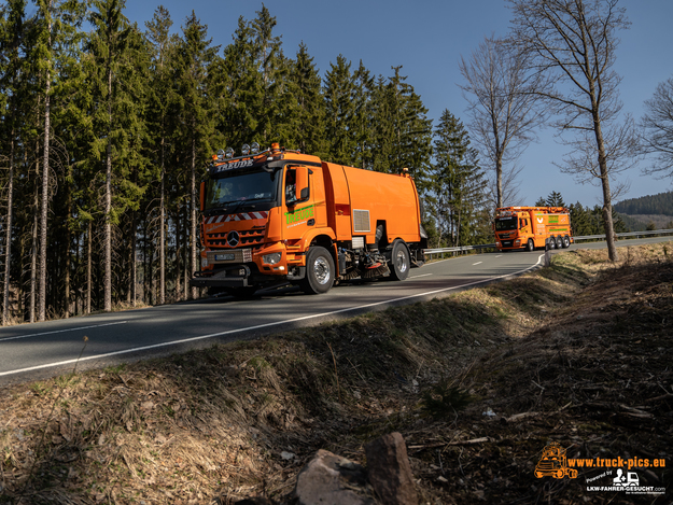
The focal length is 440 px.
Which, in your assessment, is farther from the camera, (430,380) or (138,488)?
(430,380)

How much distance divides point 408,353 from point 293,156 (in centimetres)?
677

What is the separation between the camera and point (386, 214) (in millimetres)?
14424

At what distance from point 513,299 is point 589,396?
729 cm

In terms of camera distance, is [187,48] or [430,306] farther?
[187,48]

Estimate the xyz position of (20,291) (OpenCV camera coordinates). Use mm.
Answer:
(-19993, 2455, 27919)

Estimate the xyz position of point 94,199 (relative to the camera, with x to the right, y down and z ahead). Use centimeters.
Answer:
(-1254, -273, 2278)

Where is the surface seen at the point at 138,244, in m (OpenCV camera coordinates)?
(-16.02, -0.61, 35.59)

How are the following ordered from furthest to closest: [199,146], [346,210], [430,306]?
[199,146]
[346,210]
[430,306]

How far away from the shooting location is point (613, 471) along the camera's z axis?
2.27m

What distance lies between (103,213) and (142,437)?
22074mm

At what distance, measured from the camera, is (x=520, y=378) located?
379 cm

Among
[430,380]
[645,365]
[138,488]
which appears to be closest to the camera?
[138,488]

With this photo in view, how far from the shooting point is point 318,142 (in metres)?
35.5

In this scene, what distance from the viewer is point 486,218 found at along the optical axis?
202 ft

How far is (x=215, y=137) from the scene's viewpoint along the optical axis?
26.7m

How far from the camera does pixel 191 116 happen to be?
26470mm

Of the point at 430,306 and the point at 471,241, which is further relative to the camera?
the point at 471,241

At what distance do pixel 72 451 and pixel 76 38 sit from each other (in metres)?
23.1

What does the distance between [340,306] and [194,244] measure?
20.1m

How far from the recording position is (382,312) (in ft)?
24.1

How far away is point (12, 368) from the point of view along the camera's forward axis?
4.51 m

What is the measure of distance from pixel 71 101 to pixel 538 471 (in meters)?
23.8
